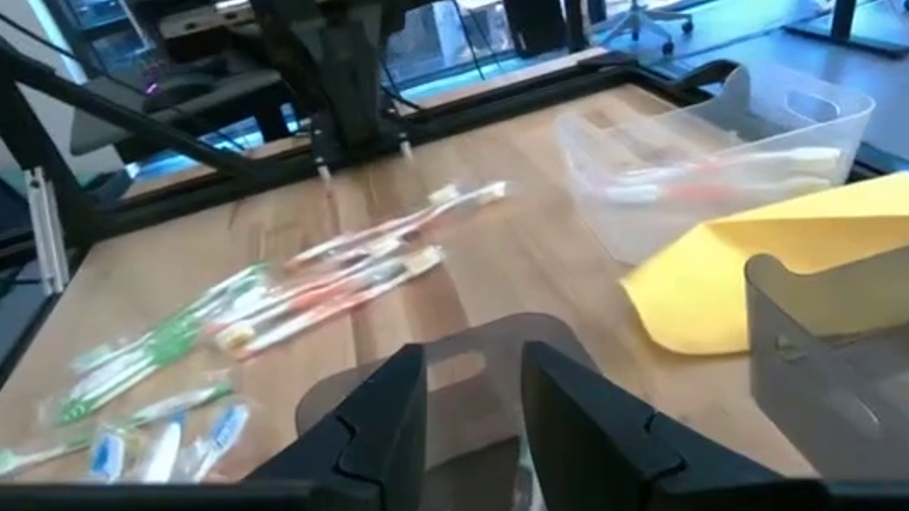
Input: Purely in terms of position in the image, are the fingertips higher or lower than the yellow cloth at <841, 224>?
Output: Lower
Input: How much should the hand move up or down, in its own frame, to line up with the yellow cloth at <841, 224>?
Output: Down by 0.043 m
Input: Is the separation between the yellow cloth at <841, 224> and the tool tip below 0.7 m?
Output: Yes
